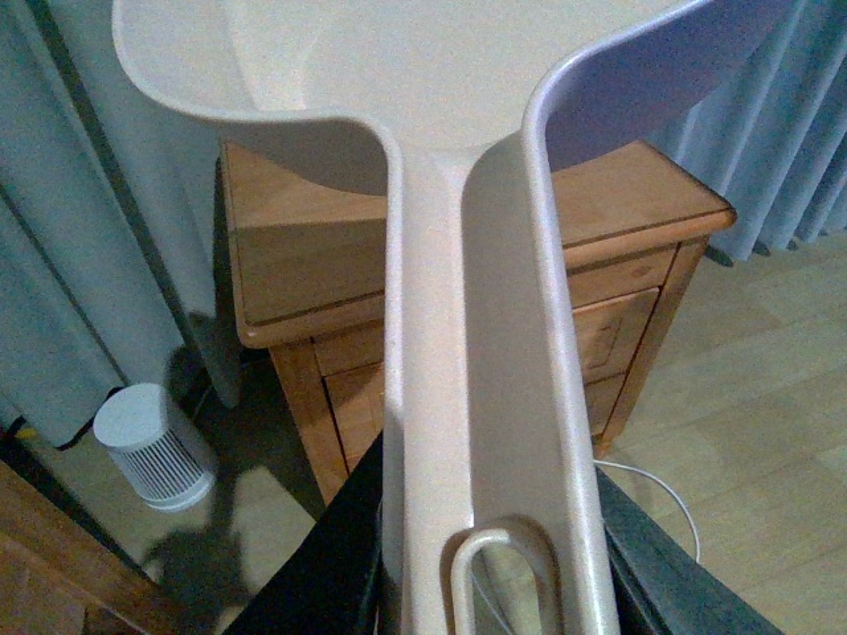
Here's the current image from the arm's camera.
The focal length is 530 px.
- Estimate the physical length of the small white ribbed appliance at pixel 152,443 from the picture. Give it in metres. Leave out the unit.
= 0.21
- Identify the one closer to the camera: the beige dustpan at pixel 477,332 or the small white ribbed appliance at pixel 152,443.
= beige dustpan
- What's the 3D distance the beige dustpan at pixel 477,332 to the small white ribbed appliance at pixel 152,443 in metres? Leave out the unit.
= 0.77
